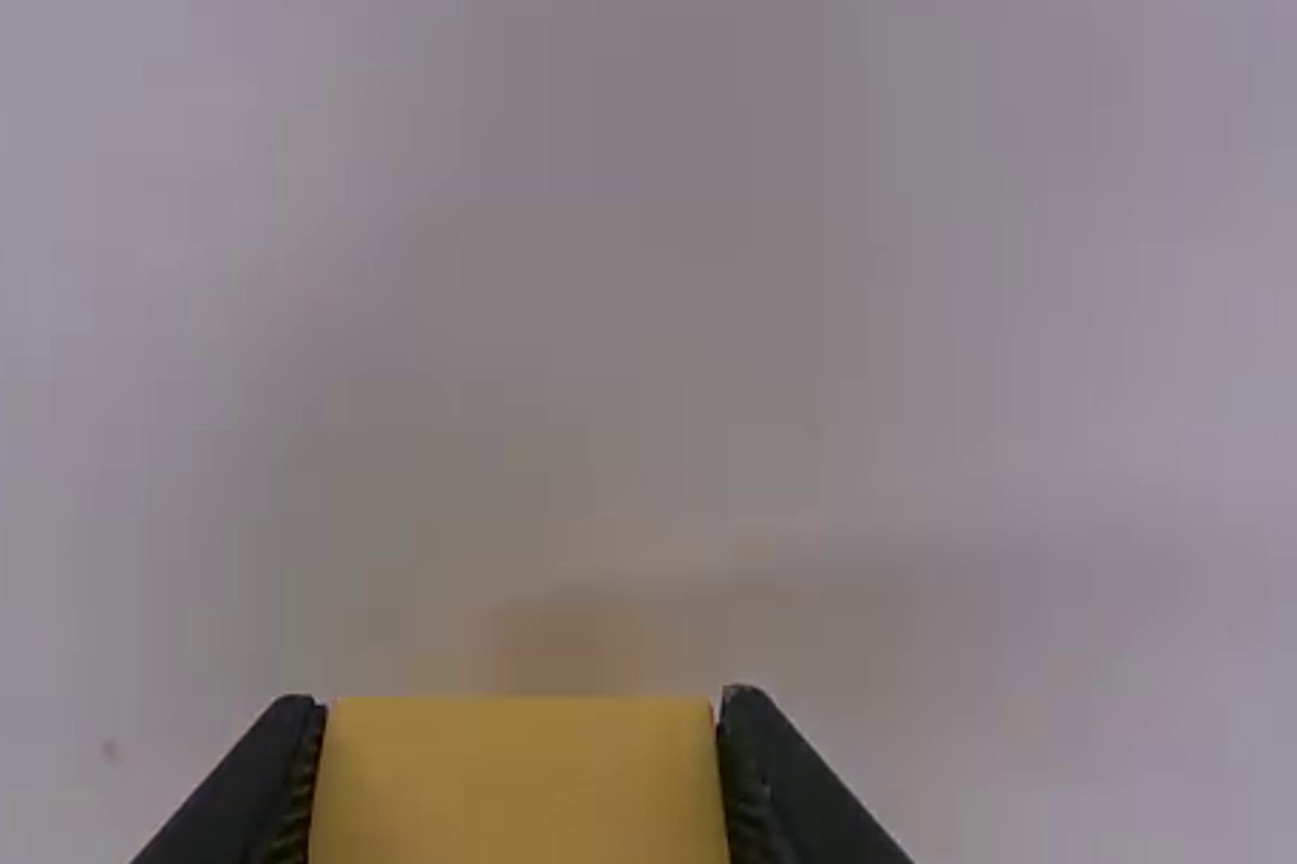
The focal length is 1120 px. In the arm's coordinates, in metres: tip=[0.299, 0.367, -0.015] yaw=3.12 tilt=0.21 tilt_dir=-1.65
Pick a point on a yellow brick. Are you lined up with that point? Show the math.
Yellow brick: pixel (513, 814)
Going straight down, the gripper lands at: (515, 754)
Error right in the picture ~ 0.000 m
Error up in the picture ~ 0.003 m
Picture right, in the arm's axes = (cos(yaw), sin(yaw)) = (cos(3.12), sin(3.12)) = (-1.000, 0.022)
Picture up, in the arm's axes = (-sin(yaw), cos(yaw)) = (-0.022, -1.000)
Move = error right * picture right + error up * picture up = 0.000 * (-1.000, 0.022) + 0.003 * (-0.022, -1.000) = (0.000, -0.003) m
Goal = tip + move = (0.299, 0.367) + (0.000, -0.003) = (0.299, 0.364) m
Length of the move = sqrt(0.000**2 + (-0.003)**2) = 0.003 m
Lined up (within 0.02 m)? 0.003 < 0.02, so yes
